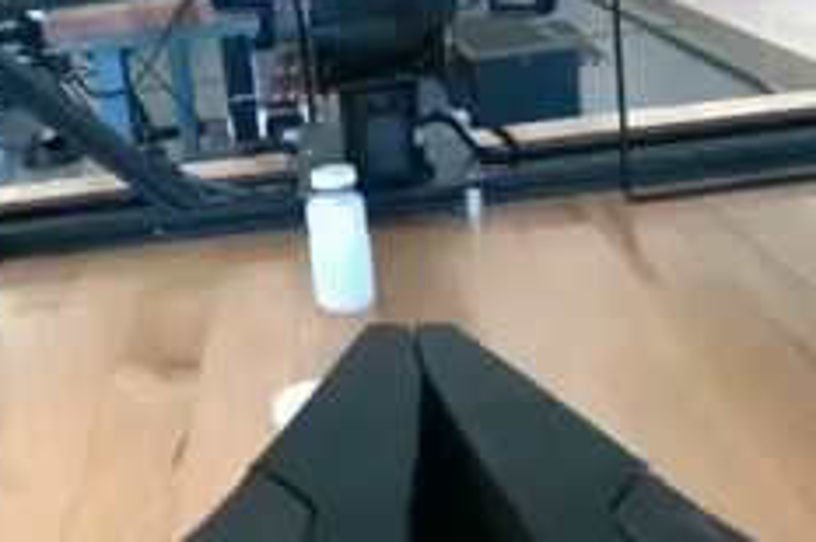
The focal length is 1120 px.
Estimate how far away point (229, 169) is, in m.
0.926
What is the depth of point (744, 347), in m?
0.529
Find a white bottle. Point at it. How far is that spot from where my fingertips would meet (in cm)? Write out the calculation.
Where the fingertips would meet: at (416, 371), depth ≈ 10.9 cm
White bottle: at (337, 208), depth ≈ 62.3 cm
Forward = object depth - fingertip depth = 62.3 - 10.9 = 51.4 cm
Right of the fingertips ≈ 0.6 cm
Down from the fingertips ≈ -0.3 cm
Total distance = √(forward² + right² + down²) = √(51.4² + 0.6² + (-0.3)²) = 51.4 cm
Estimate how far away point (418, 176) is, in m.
0.780
